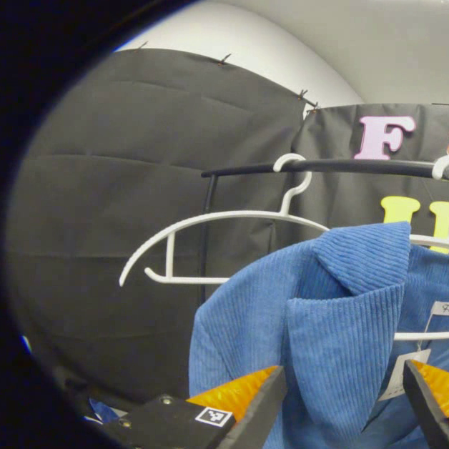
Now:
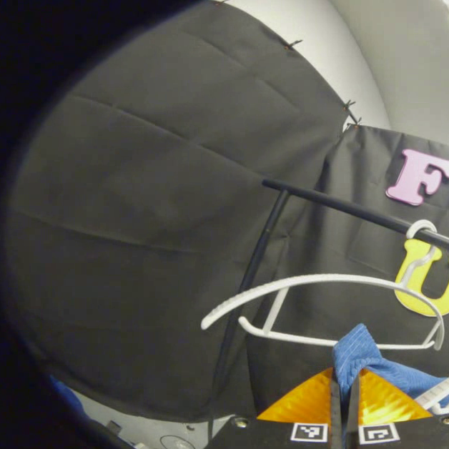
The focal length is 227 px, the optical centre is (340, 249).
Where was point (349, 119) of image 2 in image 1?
[308, 106]
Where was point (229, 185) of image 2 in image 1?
[207, 191]
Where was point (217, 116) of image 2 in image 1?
[179, 138]
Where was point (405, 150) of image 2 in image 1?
[362, 118]
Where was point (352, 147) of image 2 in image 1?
[314, 130]
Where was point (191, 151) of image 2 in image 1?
[165, 172]
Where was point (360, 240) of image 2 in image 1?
[338, 209]
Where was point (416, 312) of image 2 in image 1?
hidden
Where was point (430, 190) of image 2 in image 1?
[394, 147]
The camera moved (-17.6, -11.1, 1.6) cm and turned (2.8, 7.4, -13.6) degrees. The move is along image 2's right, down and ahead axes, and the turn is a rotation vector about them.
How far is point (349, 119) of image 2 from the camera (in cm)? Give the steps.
Match in image 1: (308, 106)
Lens distortion: too large to triangulate
Estimated depth ~ 121.2 cm
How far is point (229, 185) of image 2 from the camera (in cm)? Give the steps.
Match in image 1: (207, 191)
Lens distortion: too large to triangulate
Estimated depth ~ 74.2 cm
